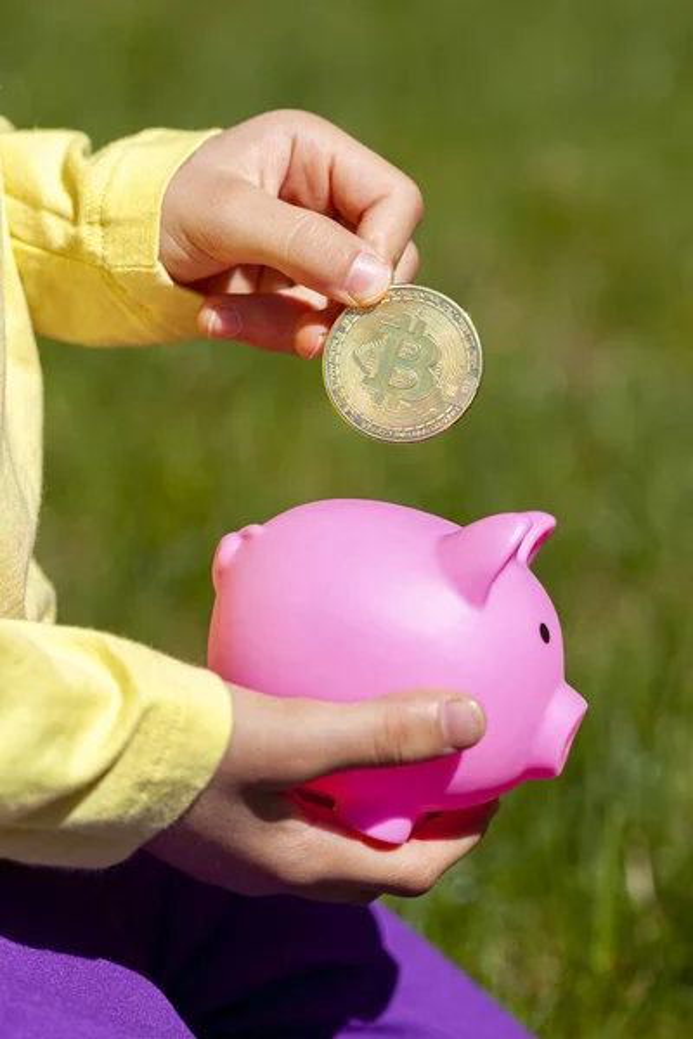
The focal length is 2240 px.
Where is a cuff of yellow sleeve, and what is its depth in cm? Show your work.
Position in the image: (139, 225)
Opposite edges: (134, 135), (151, 336)
Size in the image = √((151 − 134)² + (336 − 135)²) = 202 px
Real size ≈ 5.3 cm
Distance = focal length × real size ÷ size in the image = 2240 × 5.3 ÷ 202 = 58.8 cm
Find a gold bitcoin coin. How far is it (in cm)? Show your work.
Position in the image: (402, 364)
Opposite edges: (331, 399), (475, 331)
Size in the image = √((475 − 331)² + (399 − 331)²) = 159 px
Real size ≈ 4.0 cm
Distance = focal length × real size ÷ size in the image = 2240 × 4.0 ÷ 159 = 56.4 cm
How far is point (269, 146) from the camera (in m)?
0.59
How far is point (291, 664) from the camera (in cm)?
51.6
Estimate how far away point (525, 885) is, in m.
0.69
